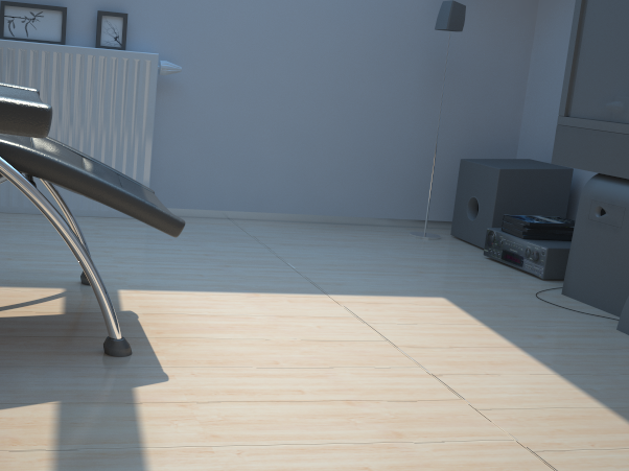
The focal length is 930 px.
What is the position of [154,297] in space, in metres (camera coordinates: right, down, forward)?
(-0.53, 0.20, 3.04)

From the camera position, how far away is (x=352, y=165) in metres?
4.92

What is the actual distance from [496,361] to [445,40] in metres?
2.62

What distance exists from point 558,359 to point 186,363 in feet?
3.75

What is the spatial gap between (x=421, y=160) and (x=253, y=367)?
9.19 feet

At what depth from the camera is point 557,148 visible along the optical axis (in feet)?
12.7

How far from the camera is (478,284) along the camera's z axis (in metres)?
3.78

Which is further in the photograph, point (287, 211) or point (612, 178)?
point (287, 211)

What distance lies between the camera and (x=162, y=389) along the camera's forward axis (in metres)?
2.20

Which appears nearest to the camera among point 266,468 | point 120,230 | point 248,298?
point 266,468

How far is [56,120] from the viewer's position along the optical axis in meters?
4.27

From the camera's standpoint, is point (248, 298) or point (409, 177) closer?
point (248, 298)

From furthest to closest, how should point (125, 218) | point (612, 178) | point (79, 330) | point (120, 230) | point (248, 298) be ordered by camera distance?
point (125, 218) → point (120, 230) → point (612, 178) → point (248, 298) → point (79, 330)

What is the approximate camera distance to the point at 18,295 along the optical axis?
2.89 meters

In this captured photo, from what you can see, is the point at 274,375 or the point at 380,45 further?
the point at 380,45

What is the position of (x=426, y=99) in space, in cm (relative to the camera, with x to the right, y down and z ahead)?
(59, -72, 498)

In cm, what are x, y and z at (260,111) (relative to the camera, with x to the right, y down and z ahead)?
(-27, -63, 470)

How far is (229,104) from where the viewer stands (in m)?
4.64

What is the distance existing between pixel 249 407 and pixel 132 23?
277cm

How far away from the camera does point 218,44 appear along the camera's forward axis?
456 cm

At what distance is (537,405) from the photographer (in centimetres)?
239

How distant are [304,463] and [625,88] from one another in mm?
2287

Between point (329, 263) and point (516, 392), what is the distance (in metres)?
1.51
